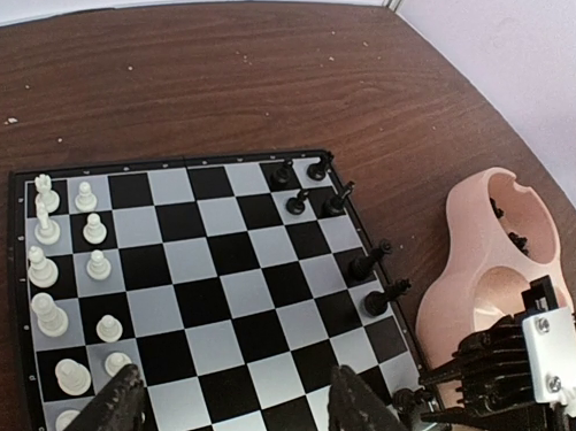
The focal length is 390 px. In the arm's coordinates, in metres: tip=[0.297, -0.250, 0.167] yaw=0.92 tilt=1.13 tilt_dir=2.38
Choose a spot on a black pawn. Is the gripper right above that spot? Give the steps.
Black pawn: pixel (377, 300)
Going straight down, the gripper lands at: (178, 420)
Error right in the picture ≈ 0.140 m
Error up in the picture ≈ 0.088 m
Picture right, in the arm's axes = (cos(yaw), sin(yaw)) = (cos(0.92), sin(0.92)) = (0.606, 0.796)
Picture up, in the arm's axes = (-sin(yaw), cos(yaw)) = (-0.796, 0.606)
Move = error right × picture right + error up × picture up = 0.140 × (0.606, 0.796) + 0.088 × (-0.796, 0.606) = (0.015, 0.165) m
Target = tip + move = (0.297, -0.250) + (0.015, 0.165) = (0.312, -0.085) m
Distance to move = √(0.015² + 0.165²) = 0.166 m
Lined up (within 0.02 m)? 0.166 ≥ 0.02, so no
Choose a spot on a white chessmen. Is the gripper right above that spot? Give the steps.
White chessmen: pixel (74, 375)
Going straight down, the gripper lands at: (178, 420)
Error right in the picture ≈ -0.063 m
Error up in the picture ≈ 0.017 m
Picture right, in the arm's axes = (cos(yaw), sin(yaw)) = (cos(0.92), sin(0.92)) = (0.606, 0.796)
Picture up, in the arm's axes = (-sin(yaw), cos(yaw)) = (-0.796, 0.606)
Move = error right × picture right + error up × picture up = -0.063 × (0.606, 0.796) + 0.017 × (-0.796, 0.606) = (-0.052, -0.040) m
Target = tip + move = (0.297, -0.250) + (-0.052, -0.040) = (0.245, -0.290) m
Distance to move = √((-0.052)² + (-0.040)²) = 0.066 m
Lined up (within 0.02 m)? 0.066 ≥ 0.02, so no
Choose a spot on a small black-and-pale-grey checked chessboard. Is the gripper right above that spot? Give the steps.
Small black-and-pale-grey checked chessboard: pixel (235, 299)
Going straight down, the gripper lands at: (178, 420)
Error right in the picture ≈ 0.032 m
Error up in the picture ≈ 0.083 m
Picture right, in the arm's axes = (cos(yaw), sin(yaw)) = (cos(0.92), sin(0.92)) = (0.606, 0.796)
Picture up, in the arm's axes = (-sin(yaw), cos(yaw)) = (-0.796, 0.606)
Move = error right × picture right + error up × picture up = 0.032 × (0.606, 0.796) + 0.083 × (-0.796, 0.606) = (-0.047, 0.076) m
Target = tip + move = (0.297, -0.250) + (-0.047, 0.076) = (0.250, -0.174) m
Distance to move = √((-0.047)² + 0.076²) = 0.089 m
Lined up (within 0.02 m)? 0.089 ≥ 0.02, so no
